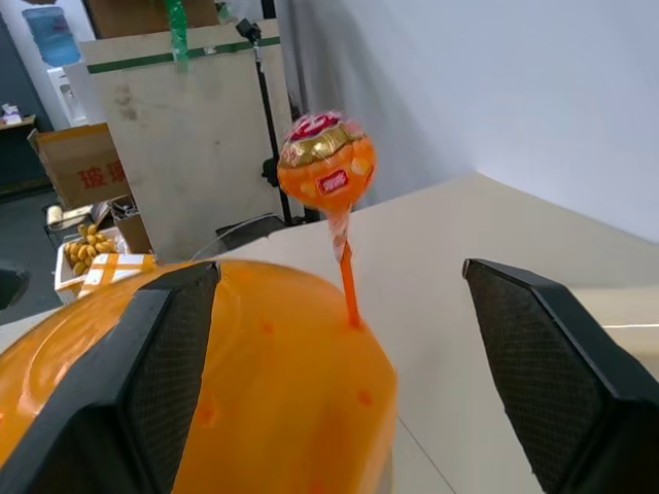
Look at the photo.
Input: Checking: how far is pixel [66, 348] from my camera right now? Reply in plain English.
Output: Looking through the camera, pixel [66, 348] is about 14.8 cm away.
Input: Checking: how far is pixel [159, 44] from my camera right now? Reply in plain English.
Output: Looking through the camera, pixel [159, 44] is about 83.7 cm away.
Input: Checking: how far is pixel [59, 359] from my camera right now? Reply in plain English.
Output: Looking through the camera, pixel [59, 359] is about 14.3 cm away.
Input: Checking: how far is pixel [29, 354] from my camera right now? Reply in plain English.
Output: Looking through the camera, pixel [29, 354] is about 15.1 cm away.
Input: Checking: how far is pixel [216, 95] from my camera right now? Reply in plain English.
Output: Looking through the camera, pixel [216, 95] is about 91.2 cm away.
